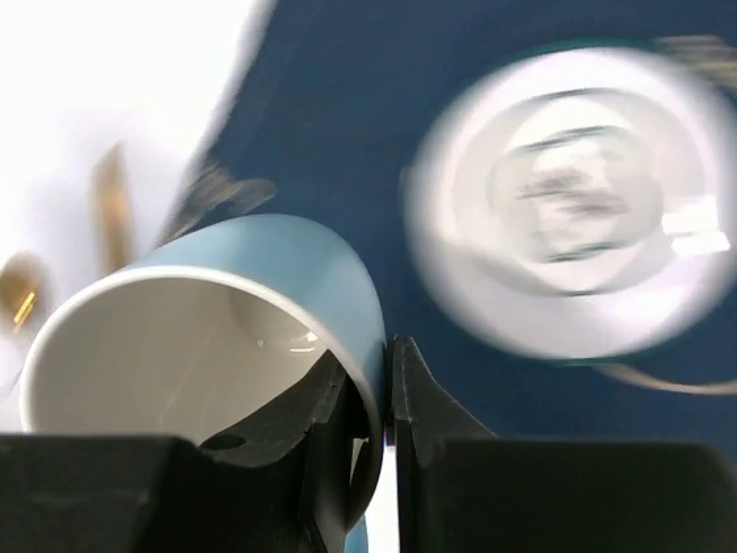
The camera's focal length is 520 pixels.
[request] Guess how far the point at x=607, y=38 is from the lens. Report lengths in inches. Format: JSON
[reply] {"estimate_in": 11.0}
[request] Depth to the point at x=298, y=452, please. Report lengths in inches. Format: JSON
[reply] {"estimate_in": 2.8}
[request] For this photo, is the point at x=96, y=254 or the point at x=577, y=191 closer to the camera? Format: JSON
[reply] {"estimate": "point at x=577, y=191"}
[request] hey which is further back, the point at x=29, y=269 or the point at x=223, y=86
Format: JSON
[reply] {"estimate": "point at x=29, y=269"}
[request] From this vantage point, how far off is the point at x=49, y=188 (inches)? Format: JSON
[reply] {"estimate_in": 14.8}
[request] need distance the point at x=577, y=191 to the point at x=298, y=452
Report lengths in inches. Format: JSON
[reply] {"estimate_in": 10.6}
